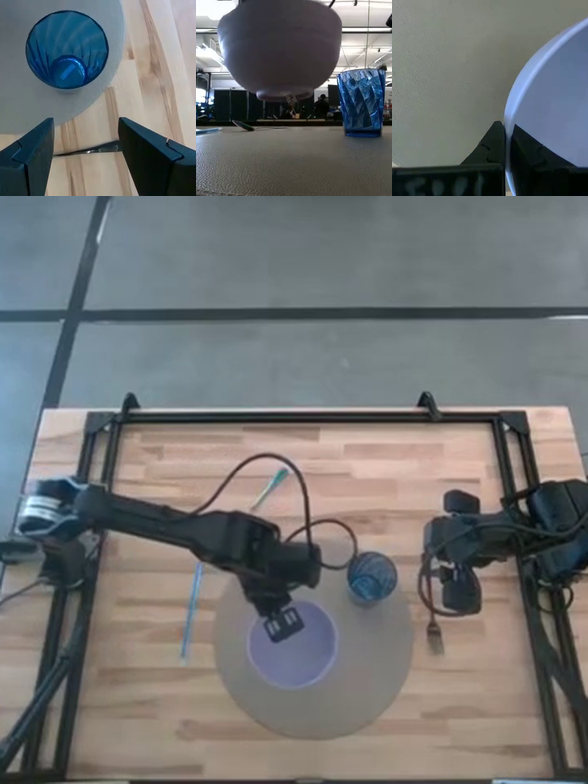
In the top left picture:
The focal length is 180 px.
The left-right offset of the thin metal utensil seen at x=104, y=148 with respect to the end effector is 3.8 centimetres to the right.
The thin metal utensil seen at x=104, y=148 lies ahead of the gripper tips, along the gripper axis, by 14.1 centimetres.
The gripper-frame vertical offset from the gripper line to the thin metal utensil seen at x=104, y=148 comes out to 12.2 centimetres down.
